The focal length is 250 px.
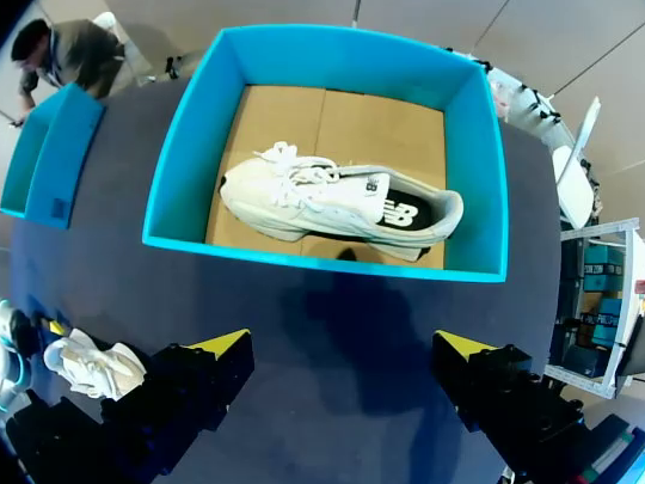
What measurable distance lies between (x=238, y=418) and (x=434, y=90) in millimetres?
617

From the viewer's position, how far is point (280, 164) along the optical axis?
26.7 cm

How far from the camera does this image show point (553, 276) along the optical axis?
34.6 centimetres

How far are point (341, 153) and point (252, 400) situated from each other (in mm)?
402

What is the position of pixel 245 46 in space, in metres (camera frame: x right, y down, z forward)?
(-0.119, -0.282, 0.270)

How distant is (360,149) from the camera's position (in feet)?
1.179

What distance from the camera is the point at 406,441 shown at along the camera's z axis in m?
0.314

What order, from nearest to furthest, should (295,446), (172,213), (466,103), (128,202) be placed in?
(172,213), (466,103), (295,446), (128,202)

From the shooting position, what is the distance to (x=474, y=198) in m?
0.275

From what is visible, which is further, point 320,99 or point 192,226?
point 320,99

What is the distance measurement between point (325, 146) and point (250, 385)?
378 millimetres

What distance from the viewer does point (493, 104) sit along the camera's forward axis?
0.230 m

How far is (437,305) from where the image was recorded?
341 millimetres

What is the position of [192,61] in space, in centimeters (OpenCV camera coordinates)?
(-92.0, -122.4, 122.3)

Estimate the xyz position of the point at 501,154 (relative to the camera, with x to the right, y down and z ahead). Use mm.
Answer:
(202, -102, 223)

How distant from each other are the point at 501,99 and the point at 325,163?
161.6cm

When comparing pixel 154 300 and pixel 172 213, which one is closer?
pixel 172 213

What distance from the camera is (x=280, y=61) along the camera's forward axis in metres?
0.307

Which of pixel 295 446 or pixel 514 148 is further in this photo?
pixel 514 148

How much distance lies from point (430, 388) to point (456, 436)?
14.9cm

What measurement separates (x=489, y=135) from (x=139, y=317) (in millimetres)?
585

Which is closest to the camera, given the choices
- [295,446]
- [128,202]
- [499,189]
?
[499,189]

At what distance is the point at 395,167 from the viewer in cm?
35.7
